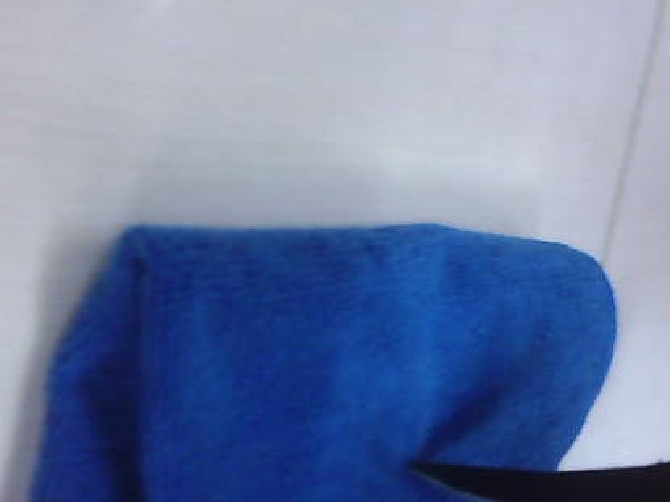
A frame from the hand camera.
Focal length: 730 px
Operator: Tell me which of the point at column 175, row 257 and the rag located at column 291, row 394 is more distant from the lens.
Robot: the rag located at column 291, row 394
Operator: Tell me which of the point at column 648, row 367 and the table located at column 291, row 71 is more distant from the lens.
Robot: the point at column 648, row 367
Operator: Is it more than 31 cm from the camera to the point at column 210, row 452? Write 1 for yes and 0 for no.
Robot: 0
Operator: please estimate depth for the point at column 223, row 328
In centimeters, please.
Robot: 15.1 cm
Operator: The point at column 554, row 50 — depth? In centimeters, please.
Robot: 22.9 cm
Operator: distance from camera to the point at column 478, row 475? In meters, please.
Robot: 0.187 m
